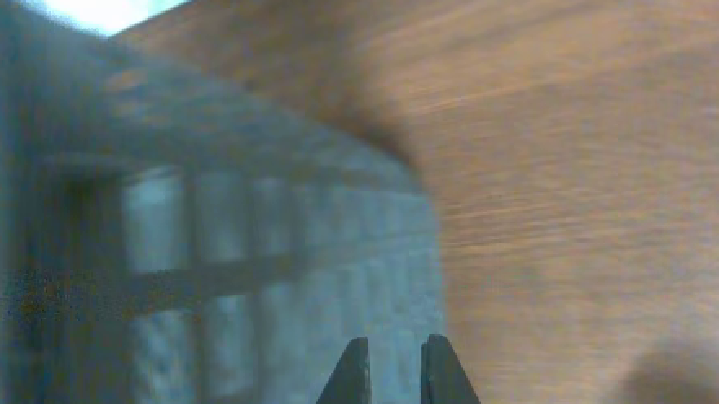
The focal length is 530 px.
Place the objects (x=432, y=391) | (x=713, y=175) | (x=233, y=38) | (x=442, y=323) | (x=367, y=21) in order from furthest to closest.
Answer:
(x=233, y=38)
(x=367, y=21)
(x=442, y=323)
(x=713, y=175)
(x=432, y=391)

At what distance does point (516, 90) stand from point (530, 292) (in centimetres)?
12.3

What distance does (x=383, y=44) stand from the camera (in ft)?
1.190

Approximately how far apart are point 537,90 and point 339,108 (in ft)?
0.467

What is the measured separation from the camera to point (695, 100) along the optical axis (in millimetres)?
263

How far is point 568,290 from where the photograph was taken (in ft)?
0.986

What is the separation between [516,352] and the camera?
317 millimetres

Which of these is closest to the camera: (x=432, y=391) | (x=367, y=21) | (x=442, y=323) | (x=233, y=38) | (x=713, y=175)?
(x=432, y=391)

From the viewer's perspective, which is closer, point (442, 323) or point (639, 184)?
point (639, 184)

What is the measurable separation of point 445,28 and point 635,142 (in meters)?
0.139

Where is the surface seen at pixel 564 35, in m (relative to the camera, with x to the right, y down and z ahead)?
(0.122, -0.099, 0.299)

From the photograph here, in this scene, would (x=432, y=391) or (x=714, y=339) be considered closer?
(x=432, y=391)

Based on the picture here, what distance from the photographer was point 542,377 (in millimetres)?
310

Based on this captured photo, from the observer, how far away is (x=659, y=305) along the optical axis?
0.903 ft

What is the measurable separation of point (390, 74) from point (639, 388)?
0.802 ft

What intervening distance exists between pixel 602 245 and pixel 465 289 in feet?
0.289

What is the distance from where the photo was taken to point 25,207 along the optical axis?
3.89 inches

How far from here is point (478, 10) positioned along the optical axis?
32.6cm

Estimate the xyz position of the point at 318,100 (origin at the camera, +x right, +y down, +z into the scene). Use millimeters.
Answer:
(-29, -76, 393)

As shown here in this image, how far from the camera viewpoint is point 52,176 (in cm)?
10.4

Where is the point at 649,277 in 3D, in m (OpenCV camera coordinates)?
(0.158, 0.041, 0.277)

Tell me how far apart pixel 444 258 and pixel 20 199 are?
0.271 m

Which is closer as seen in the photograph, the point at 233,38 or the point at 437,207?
the point at 437,207
